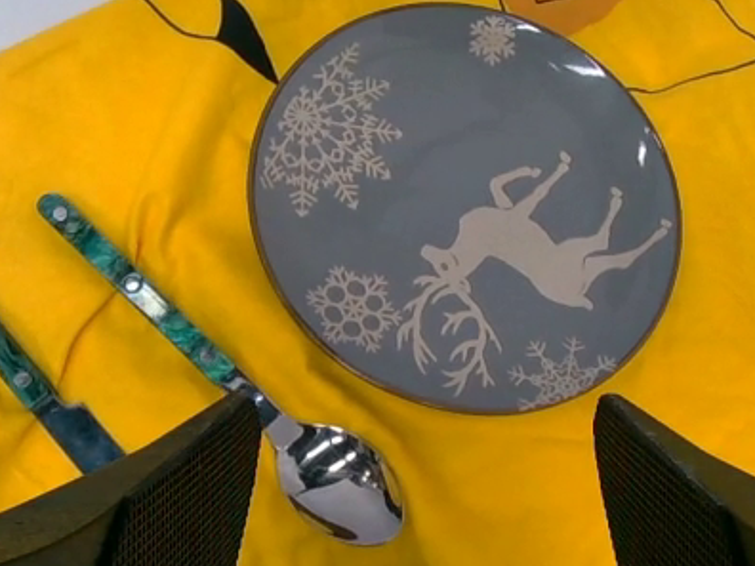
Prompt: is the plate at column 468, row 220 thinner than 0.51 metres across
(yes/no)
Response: Yes

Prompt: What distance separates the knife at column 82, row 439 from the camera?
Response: 30.6 centimetres from the camera.

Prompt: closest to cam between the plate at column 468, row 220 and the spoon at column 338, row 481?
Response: The spoon is closer to the camera.

